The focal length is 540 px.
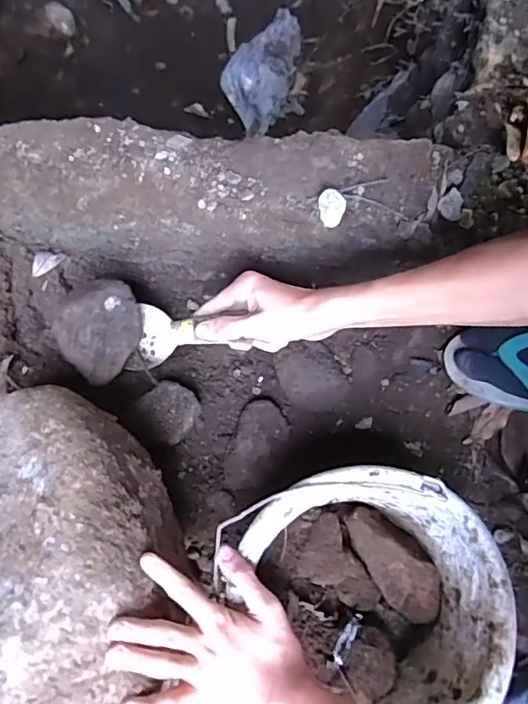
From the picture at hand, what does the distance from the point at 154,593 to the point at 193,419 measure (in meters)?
0.216

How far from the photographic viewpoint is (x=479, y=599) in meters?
0.481

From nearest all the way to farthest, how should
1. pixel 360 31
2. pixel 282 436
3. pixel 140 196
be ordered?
1. pixel 140 196
2. pixel 282 436
3. pixel 360 31

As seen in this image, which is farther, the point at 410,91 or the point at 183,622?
the point at 410,91

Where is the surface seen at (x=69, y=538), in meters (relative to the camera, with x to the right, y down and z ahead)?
(-0.140, 0.135, 0.393)

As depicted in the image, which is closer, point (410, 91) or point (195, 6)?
point (410, 91)

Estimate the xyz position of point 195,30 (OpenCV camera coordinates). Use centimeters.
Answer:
(-20.4, -95.7, 161.9)

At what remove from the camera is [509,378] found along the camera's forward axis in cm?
60.4

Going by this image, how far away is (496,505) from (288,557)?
0.263 meters

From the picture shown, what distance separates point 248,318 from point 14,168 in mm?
288

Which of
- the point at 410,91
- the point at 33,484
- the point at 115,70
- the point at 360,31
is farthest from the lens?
the point at 115,70

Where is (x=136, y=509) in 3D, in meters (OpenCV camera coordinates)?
(-0.103, 0.127, 0.438)

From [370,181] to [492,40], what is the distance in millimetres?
283

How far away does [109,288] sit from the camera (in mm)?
570

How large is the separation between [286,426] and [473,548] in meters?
0.233

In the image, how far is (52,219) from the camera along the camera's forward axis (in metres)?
0.564

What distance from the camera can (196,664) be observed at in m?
0.427

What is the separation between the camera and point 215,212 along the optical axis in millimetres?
551

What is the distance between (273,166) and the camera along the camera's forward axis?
559mm

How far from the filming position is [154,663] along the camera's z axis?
0.402 meters

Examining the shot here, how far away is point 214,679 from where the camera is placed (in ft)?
1.420

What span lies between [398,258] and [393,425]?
0.203 m

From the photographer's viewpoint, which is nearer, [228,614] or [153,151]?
[228,614]
